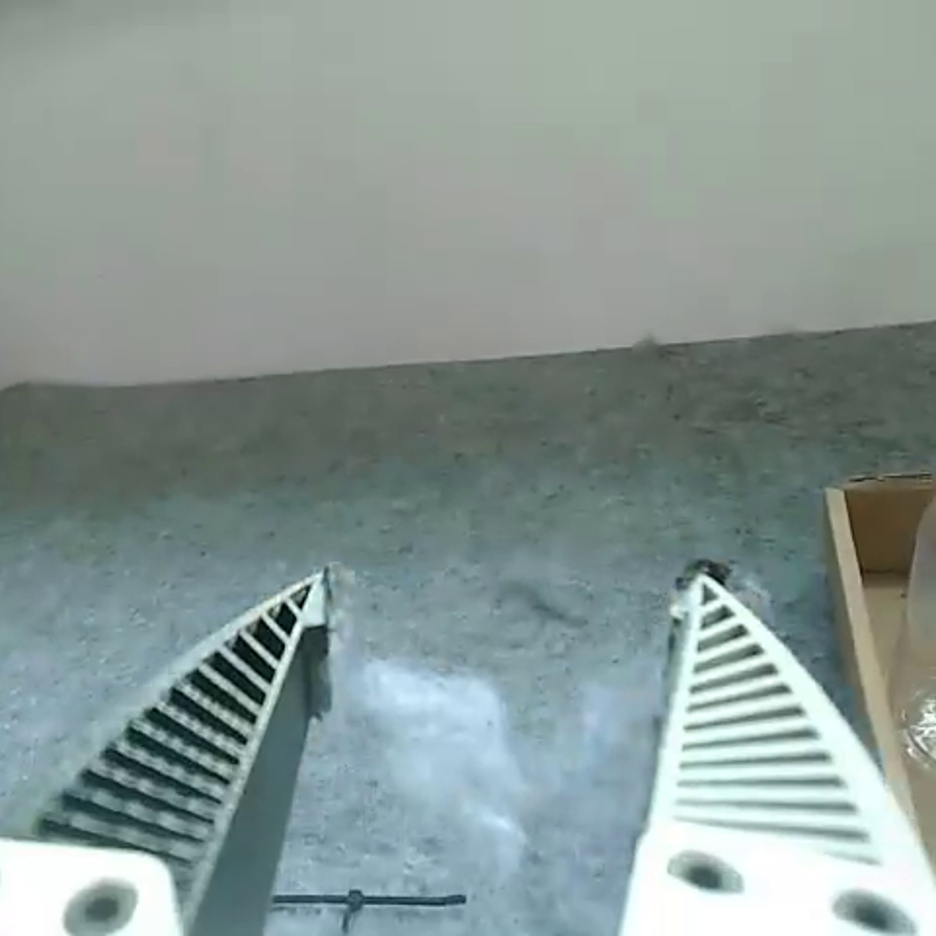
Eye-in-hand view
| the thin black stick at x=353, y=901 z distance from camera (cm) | 27.2 |
